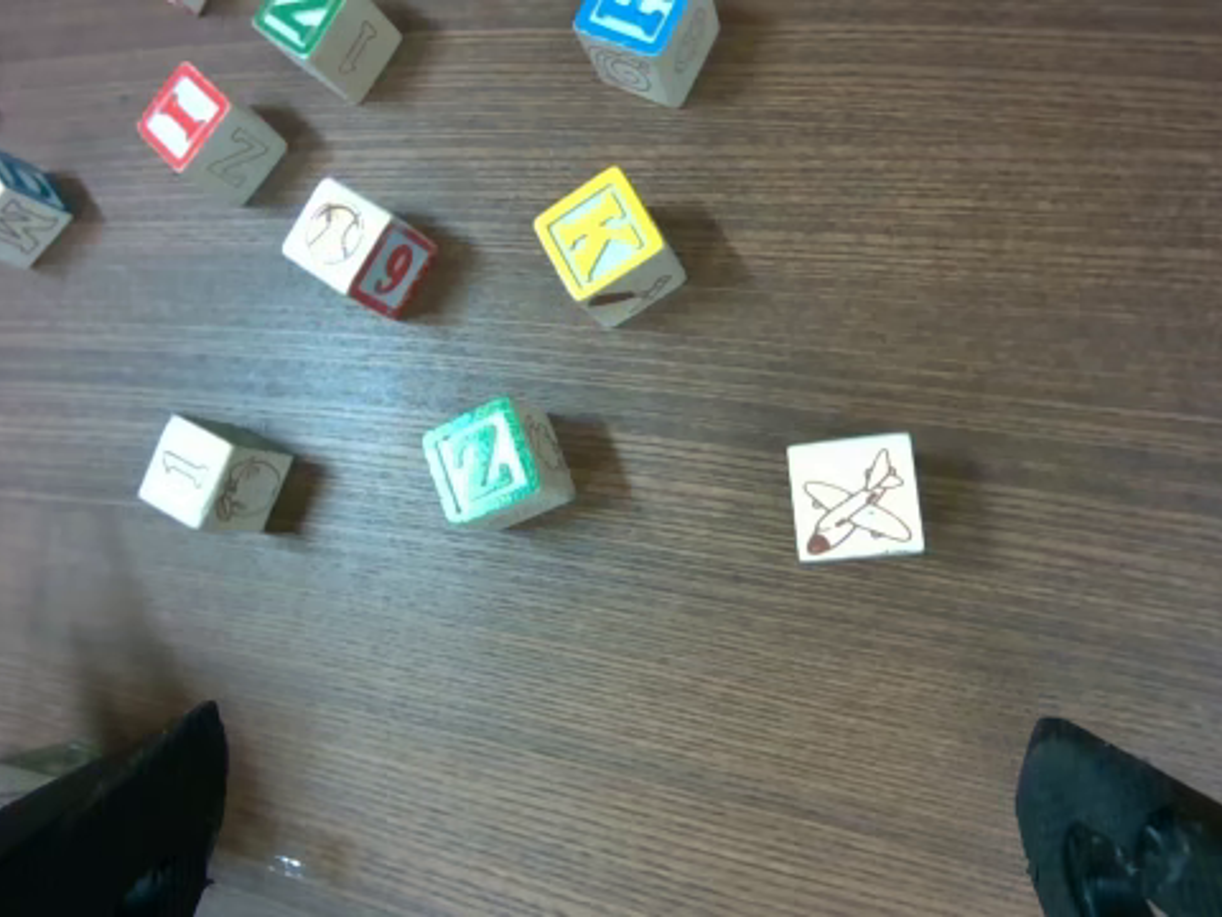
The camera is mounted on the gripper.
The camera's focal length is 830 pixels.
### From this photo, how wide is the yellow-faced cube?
1.2 inches

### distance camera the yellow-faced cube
9.0 inches

